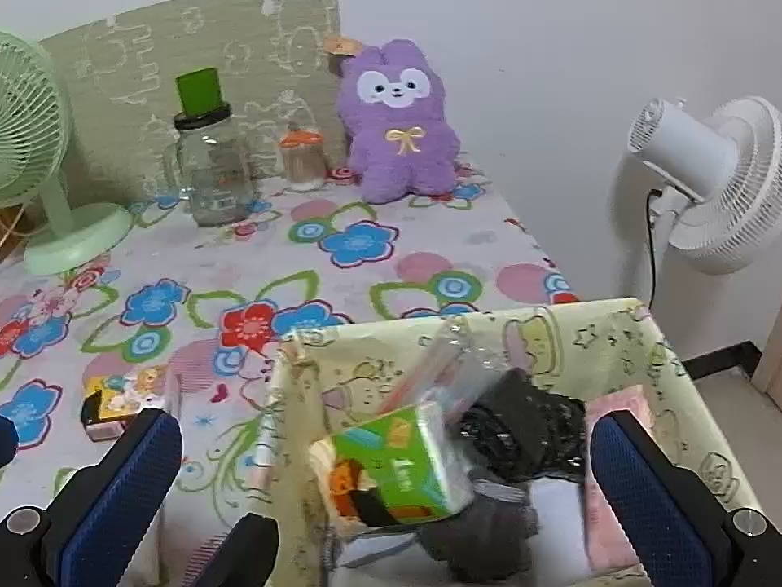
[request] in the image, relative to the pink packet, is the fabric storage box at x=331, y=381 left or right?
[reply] left
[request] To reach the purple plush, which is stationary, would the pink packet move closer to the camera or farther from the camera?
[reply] farther
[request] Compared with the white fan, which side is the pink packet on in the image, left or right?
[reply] left
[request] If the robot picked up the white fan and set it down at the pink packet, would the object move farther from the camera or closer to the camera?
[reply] closer
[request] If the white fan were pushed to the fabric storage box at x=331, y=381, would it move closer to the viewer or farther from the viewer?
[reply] closer
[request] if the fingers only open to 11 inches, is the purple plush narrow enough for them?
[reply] yes
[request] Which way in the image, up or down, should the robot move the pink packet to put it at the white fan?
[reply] up
